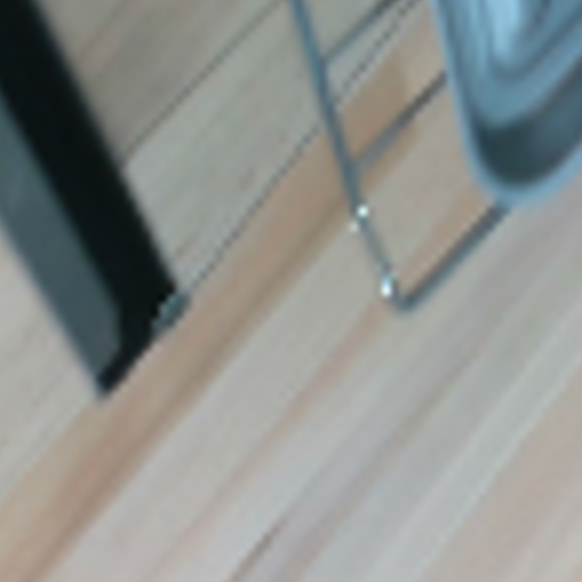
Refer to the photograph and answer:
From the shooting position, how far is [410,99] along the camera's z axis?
1.203ft

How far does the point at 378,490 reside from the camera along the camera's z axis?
0.452m

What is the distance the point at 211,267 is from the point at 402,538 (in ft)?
0.602

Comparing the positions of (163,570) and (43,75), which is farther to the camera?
(163,570)

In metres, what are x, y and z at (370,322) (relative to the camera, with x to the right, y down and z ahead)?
(0.033, 0.010, 0.404)

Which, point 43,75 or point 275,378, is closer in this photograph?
point 43,75

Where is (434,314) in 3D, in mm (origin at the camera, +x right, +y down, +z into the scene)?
(62, 8, 425)

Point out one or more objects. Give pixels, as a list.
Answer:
- thin wire rod (322, 51)

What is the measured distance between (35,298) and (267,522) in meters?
0.144

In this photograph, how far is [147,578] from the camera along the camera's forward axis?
389mm

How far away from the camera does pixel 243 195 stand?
341 mm

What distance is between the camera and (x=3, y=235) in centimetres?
25.1

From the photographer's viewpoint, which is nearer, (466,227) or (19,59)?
(19,59)

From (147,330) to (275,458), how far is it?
0.421 feet

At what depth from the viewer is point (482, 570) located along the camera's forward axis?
1.749 ft

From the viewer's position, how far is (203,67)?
0.312 metres

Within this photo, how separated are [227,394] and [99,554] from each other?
63 millimetres

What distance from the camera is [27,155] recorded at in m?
0.248
